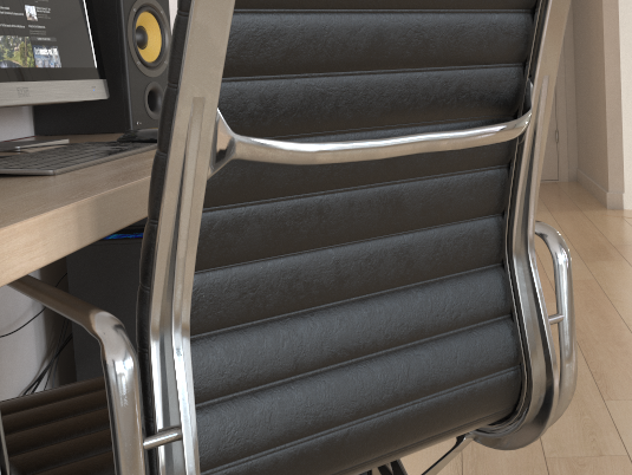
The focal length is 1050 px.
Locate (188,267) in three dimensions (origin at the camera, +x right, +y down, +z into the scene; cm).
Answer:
(-11, 2, 90)

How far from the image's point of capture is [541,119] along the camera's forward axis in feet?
3.66

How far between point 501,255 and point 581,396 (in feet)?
5.26

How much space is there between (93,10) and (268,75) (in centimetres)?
147

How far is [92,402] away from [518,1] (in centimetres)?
69

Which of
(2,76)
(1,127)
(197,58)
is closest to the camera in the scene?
(197,58)

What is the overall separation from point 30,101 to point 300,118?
1.10m

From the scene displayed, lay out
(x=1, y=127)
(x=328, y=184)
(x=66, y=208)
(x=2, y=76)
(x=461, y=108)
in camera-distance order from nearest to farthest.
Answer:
1. (x=66, y=208)
2. (x=328, y=184)
3. (x=461, y=108)
4. (x=2, y=76)
5. (x=1, y=127)

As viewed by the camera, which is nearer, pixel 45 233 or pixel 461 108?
pixel 45 233

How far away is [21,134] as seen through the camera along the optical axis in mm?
2301

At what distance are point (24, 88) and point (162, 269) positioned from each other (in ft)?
3.67

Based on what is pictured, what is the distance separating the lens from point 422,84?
1009mm

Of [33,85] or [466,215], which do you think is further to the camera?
[33,85]

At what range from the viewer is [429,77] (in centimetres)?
101

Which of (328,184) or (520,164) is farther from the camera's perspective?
(520,164)

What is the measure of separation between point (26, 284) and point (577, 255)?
3858 mm

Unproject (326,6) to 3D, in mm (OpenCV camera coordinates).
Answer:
(9, -201, 903)

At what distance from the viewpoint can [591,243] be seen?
15.9ft

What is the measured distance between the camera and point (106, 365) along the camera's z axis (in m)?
0.86

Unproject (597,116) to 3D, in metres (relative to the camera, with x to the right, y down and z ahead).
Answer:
(1.72, -0.74, 6.27)

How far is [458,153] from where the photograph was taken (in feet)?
3.53

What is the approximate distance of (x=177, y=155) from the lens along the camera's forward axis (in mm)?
851

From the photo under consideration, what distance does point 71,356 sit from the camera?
2.55 m
